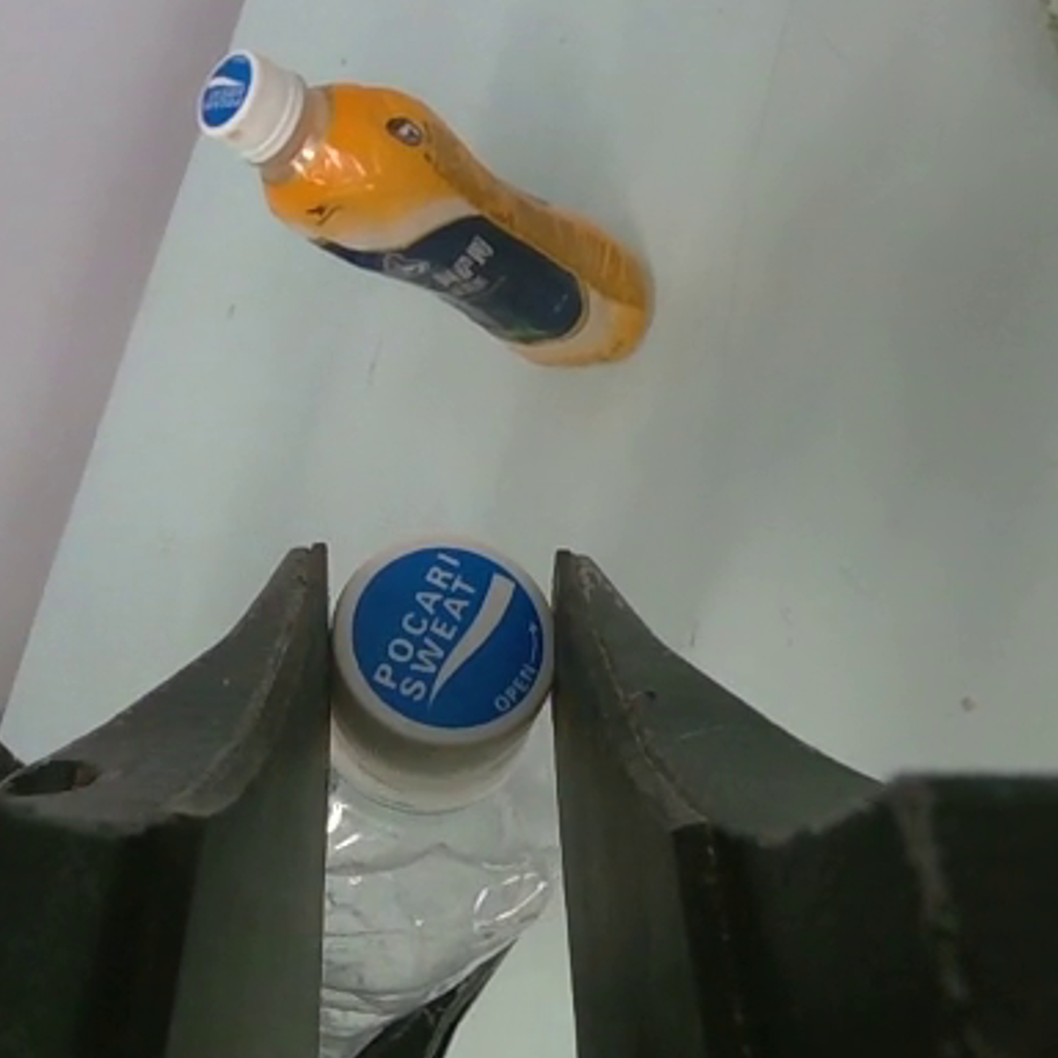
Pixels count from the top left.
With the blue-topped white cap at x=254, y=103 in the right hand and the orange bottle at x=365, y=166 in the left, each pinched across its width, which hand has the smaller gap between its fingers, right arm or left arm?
Right arm.
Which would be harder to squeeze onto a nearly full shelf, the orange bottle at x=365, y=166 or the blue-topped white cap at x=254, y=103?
The orange bottle.
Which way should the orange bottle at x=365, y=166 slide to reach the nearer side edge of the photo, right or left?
Left.
